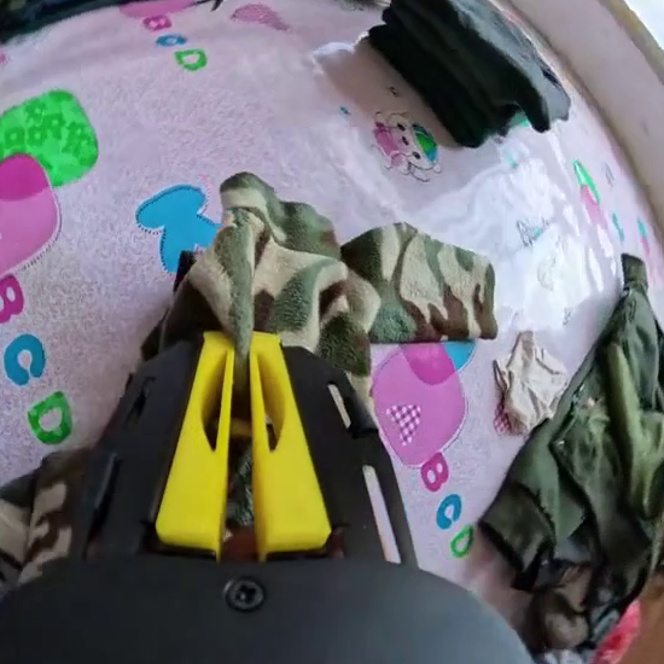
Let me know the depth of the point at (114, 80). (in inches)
12.4 inches
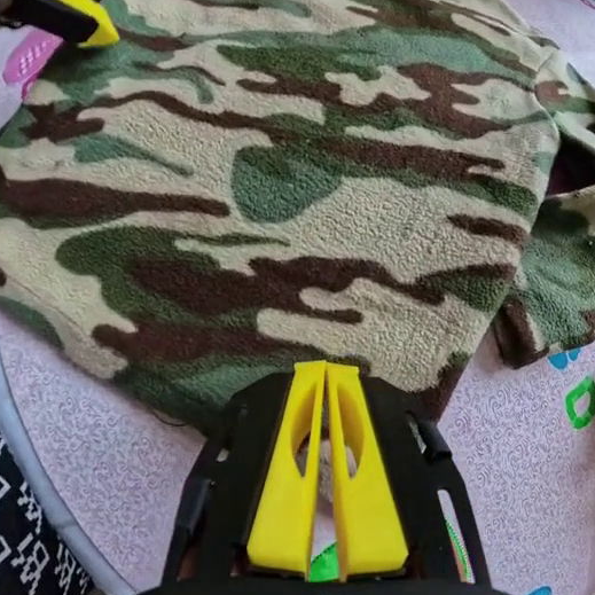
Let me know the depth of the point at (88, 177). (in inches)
9.1 inches
